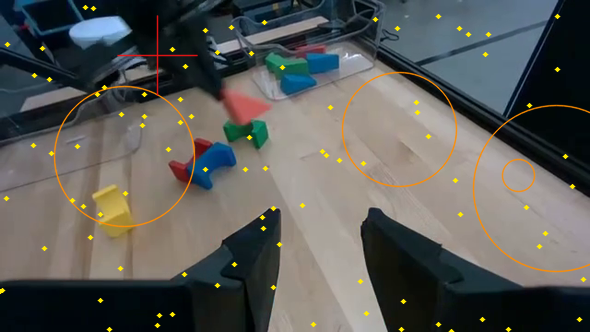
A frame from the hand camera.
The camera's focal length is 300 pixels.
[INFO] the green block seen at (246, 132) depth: 468 mm
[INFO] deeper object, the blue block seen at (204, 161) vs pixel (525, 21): pixel (525, 21)
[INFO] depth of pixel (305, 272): 302 mm
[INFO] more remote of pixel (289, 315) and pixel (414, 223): pixel (414, 223)
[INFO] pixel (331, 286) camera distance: 289 mm
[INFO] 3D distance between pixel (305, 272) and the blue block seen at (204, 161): 203 mm
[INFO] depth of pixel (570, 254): 282 mm
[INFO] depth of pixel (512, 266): 282 mm
